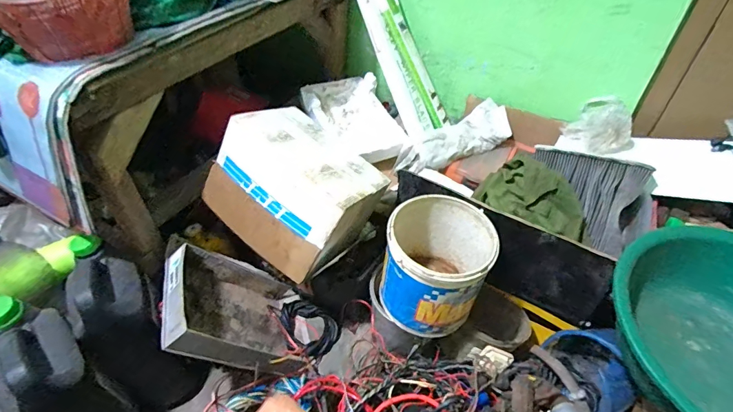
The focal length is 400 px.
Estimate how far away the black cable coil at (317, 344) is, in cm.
91.2
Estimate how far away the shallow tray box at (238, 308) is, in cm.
83.8
